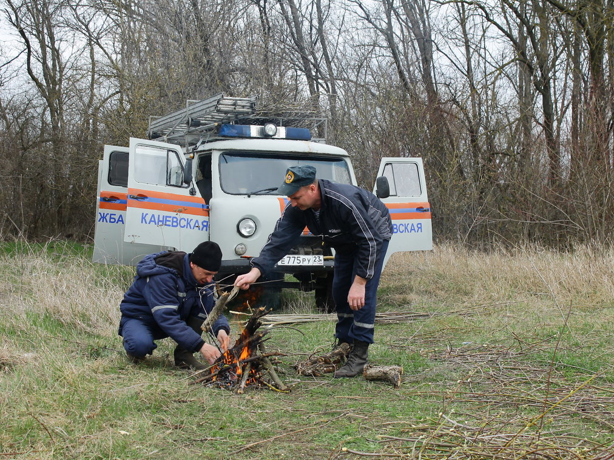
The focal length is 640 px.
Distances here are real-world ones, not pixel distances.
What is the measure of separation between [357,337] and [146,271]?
5.31 ft

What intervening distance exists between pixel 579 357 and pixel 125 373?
338 cm

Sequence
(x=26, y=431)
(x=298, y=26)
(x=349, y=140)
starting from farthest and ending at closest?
1. (x=298, y=26)
2. (x=349, y=140)
3. (x=26, y=431)

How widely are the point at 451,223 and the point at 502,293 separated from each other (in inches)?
268

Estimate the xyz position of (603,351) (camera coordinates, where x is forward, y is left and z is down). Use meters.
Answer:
(5.02, -2.32, 0.95)

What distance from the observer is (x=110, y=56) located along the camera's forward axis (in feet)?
55.3

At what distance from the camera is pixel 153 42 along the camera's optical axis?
52.0 ft

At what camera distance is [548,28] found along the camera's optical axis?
14.4m

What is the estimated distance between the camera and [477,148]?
14.8 meters

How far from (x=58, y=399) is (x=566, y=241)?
11.4m

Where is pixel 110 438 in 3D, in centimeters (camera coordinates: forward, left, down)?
(306, 95, 101)

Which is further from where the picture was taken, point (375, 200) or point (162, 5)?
point (162, 5)

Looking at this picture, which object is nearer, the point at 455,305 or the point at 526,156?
the point at 455,305

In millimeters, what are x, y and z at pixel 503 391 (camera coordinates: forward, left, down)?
(4088, -1253, 1035)

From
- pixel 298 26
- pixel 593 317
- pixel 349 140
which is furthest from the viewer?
pixel 298 26

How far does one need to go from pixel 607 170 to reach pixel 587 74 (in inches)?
102

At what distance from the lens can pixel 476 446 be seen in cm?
285

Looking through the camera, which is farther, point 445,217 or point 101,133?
point 101,133

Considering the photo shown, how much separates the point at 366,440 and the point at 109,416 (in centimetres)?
137

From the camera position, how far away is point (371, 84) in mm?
17715

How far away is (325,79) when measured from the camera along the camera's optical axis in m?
22.2

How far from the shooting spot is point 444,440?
3.01m

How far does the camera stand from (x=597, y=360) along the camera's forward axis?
4.80m
